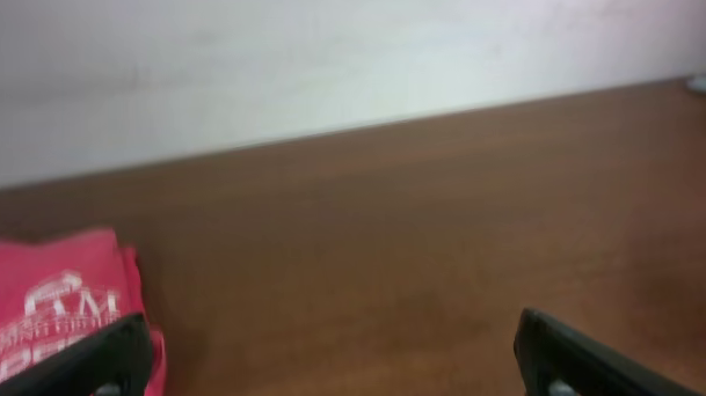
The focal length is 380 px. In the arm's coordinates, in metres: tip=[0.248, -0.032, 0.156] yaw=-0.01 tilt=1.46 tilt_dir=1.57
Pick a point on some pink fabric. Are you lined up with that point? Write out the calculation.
Pink fabric: at (48, 291)
Spot straight below the gripper: below the picture
Gap right in the picture ≈ -0.235 m
Gap up in the picture ≈ 0.144 m
Picture right, in the arm's axes = (cos(yaw), sin(yaw)) = (cos(-0.01), sin(-0.01)) = (1.000, -0.010)
Picture up, in the arm's axes = (-sin(yaw), cos(yaw)) = (0.010, 1.000)
Move = gap right × picture right + gap up × picture up = -0.235 × (1.000, -0.010) + 0.144 × (0.010, 1.000) = (-0.234, 0.146) m
Target = tip + move = (0.248, -0.032) + (-0.234, 0.146) = (0.014, 0.114) m
Distance to move = √((-0.234)² + 0.146²) = 0.276 m
Lined up (within 0.02 m)? 0.276 ≥ 0.02, so no
